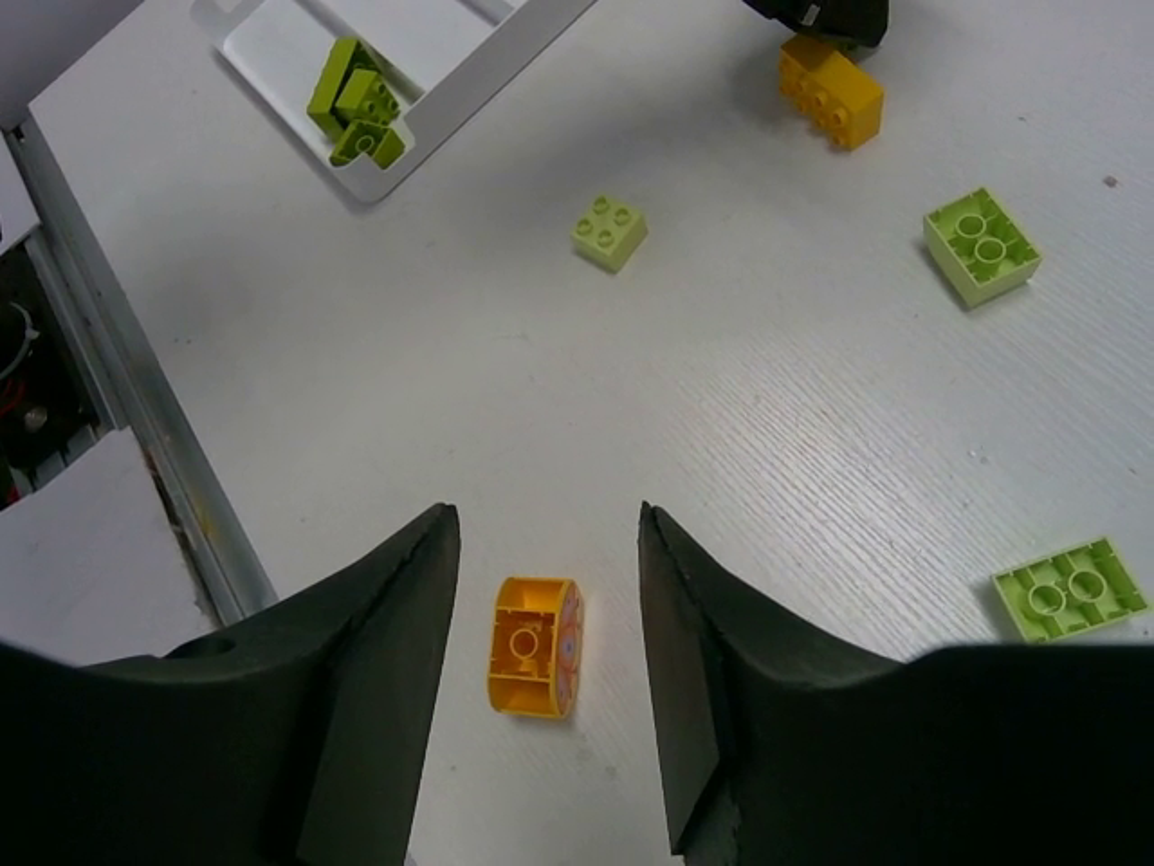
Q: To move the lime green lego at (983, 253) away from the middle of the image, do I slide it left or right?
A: Right.
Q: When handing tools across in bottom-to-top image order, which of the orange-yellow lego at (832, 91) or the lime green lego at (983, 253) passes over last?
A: The orange-yellow lego.
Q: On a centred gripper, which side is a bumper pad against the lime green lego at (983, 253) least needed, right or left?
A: Left.
